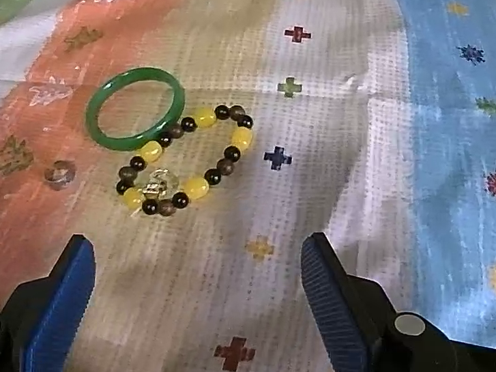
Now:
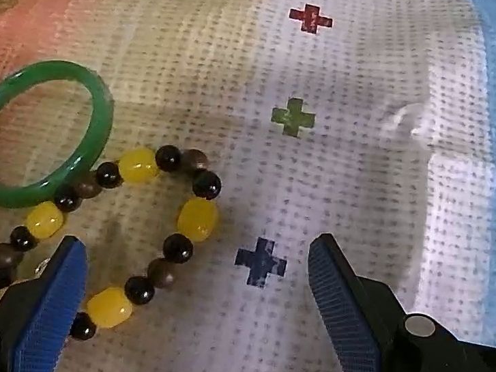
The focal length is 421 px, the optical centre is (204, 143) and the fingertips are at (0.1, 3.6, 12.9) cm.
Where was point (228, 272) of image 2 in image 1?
[260, 163]
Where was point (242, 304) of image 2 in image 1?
[269, 178]
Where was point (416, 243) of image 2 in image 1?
[363, 143]
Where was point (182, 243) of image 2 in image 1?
[234, 150]
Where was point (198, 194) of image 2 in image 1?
[241, 126]
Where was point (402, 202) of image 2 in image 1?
[353, 124]
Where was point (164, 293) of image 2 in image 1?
[226, 177]
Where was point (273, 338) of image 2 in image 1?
[288, 195]
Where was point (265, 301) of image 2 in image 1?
[282, 176]
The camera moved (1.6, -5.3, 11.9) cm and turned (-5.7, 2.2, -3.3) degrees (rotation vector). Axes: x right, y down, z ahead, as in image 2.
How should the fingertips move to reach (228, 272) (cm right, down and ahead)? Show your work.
Same point in image 1: (260, 163)
Lens distortion: small
Corrected for the turn = (260, 163) rotated by (5.7, -2.2, 3.3) degrees = (244, 124)
Disparity in y = 124 − 272 = -148 px
Pixels from centre = 124 − 143 = -19 px
Depth = (focal length × move down − pixels from centre × move ahead) ÷ disparity = (421 × (-5.3) − (-19) × 11.9) ÷ (-148) = (-2231.3 − (-226.1)) ÷ (-148) = -2005.2 ÷ (-148) = 13.5 cm
Right of the camera ≈ 0.8 cm
Down from the camera ≈ 4.3 cm
From the fingertips = (right, down, depth) − fingertips = (0.8, 4.3, 13.5) − (0.1, 3.6, 12.9) = (0.7, 0.7, 0.6) cm
Between the fingers? yes
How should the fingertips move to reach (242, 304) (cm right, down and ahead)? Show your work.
Same point in image 1: (269, 178)
Lens distortion: small
Corrected for the turn = (269, 178) rotated by (5.7, -2.2, 3.3) degrees = (251, 139)
Disparity in y = 139 − 304 = -165 px
Pixels from centre = 139 − 143 = -4 px
Depth = (focal length × move down − pixels from centre × move ahead) ÷ disparity = (421 × (-5.3) − (-4) × 11.9) ÷ (-165) = (-2231.3 − (-47.6)) ÷ (-165) = -2183.7 ÷ (-165) = 13.2 cm
Right of the camera ≈ 1.3 cm
Down from the camera ≈ 5.4 cm
From the fingertips = (right, down, depth) − fingertips = (1.3, 5.4, 13.2) − (0.1, 3.6, 12.9) = (1.2, 1.8, 0.3) cm
Between the fingers? maybe
